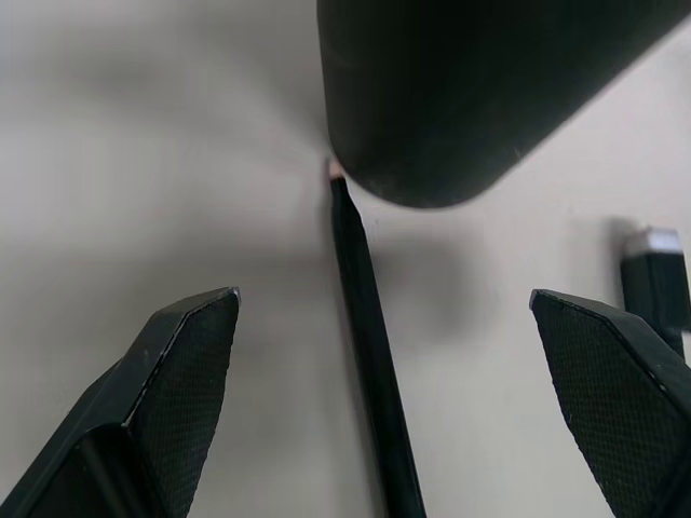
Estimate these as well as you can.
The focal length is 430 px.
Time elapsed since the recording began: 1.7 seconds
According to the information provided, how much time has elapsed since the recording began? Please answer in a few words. 1.7 seconds
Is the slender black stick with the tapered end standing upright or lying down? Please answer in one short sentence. The slender black stick is lying down on the pale surface.
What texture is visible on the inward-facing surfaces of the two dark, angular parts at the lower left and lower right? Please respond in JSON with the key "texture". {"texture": "fine mesh-like grid"}
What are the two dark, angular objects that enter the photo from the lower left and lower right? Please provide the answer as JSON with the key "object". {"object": "gripper fingers"}
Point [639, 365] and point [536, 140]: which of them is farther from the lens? Point [536, 140]
